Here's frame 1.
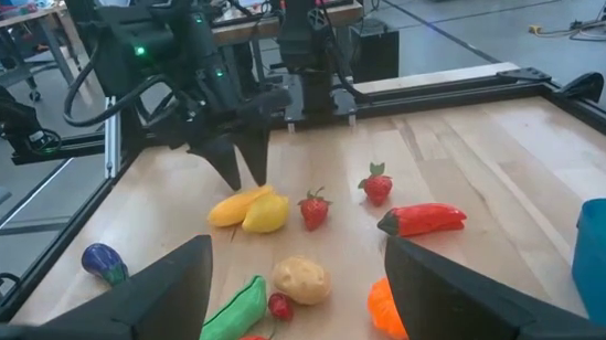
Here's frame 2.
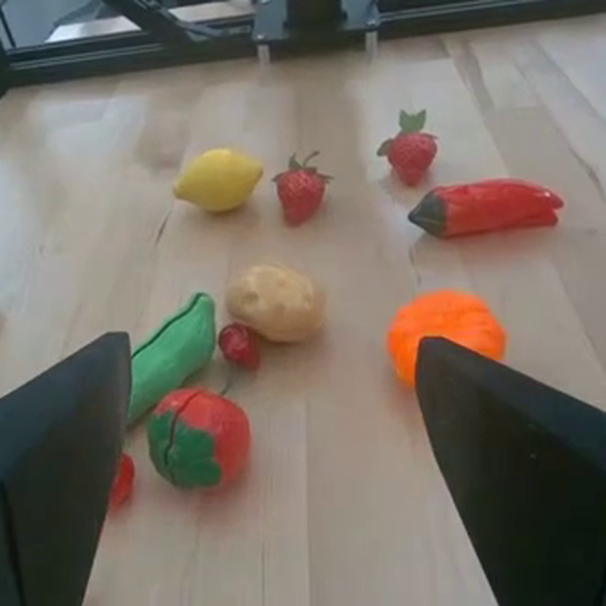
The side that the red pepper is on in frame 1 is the right.
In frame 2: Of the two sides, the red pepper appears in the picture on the right.
